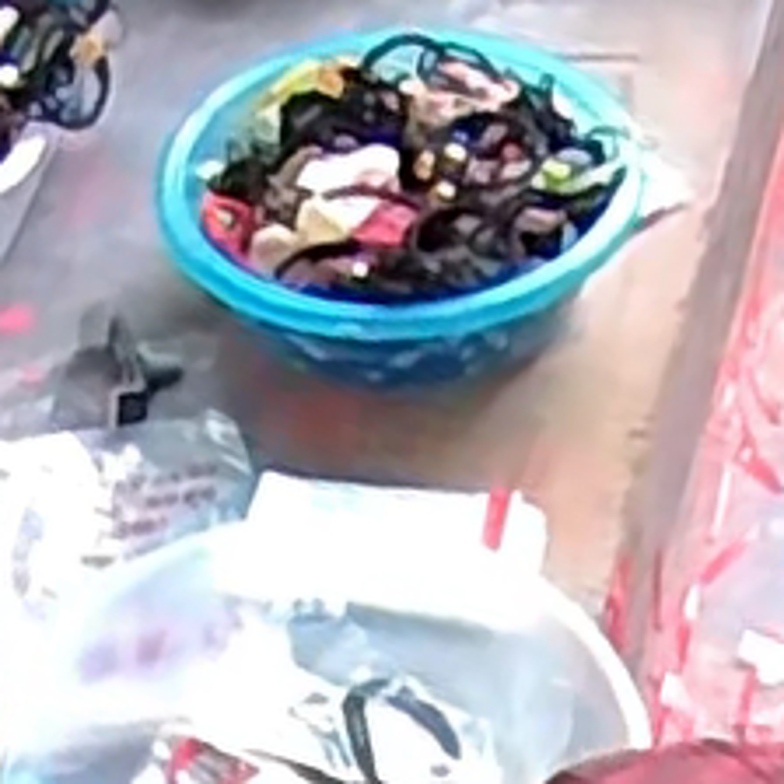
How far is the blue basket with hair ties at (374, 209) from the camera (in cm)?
95.2
